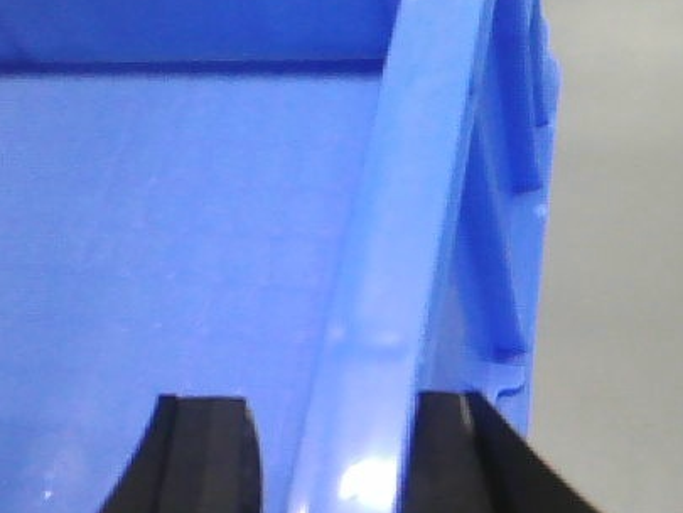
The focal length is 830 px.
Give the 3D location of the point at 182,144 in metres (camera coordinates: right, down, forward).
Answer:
(-0.071, -0.050, 0.365)

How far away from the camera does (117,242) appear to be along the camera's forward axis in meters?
0.35

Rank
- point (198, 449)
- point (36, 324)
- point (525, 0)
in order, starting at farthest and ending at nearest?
point (36, 324) → point (525, 0) → point (198, 449)

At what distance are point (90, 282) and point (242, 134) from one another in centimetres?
9.1

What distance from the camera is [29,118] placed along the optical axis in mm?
392

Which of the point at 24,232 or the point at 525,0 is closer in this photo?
the point at 525,0

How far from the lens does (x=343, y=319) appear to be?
11.8cm

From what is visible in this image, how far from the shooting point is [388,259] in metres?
0.11

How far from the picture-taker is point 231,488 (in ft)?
0.31

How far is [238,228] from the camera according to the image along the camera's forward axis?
33.9cm

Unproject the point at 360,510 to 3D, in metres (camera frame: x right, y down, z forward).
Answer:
(0.002, 0.031, 0.104)

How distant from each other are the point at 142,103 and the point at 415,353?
0.31 m

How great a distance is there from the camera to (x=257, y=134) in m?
0.36

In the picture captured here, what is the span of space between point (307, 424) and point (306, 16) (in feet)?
0.84

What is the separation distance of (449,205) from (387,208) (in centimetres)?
1.3

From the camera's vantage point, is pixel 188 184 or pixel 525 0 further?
pixel 188 184

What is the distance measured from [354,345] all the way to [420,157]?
2.7 cm

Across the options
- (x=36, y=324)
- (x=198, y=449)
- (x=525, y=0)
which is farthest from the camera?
(x=36, y=324)

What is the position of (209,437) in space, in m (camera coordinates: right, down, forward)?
(-0.016, 0.021, 0.098)

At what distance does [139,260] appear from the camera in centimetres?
34.0

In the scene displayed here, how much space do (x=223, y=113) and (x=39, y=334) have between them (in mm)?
123

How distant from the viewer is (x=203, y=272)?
0.33m

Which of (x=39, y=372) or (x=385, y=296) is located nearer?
(x=385, y=296)
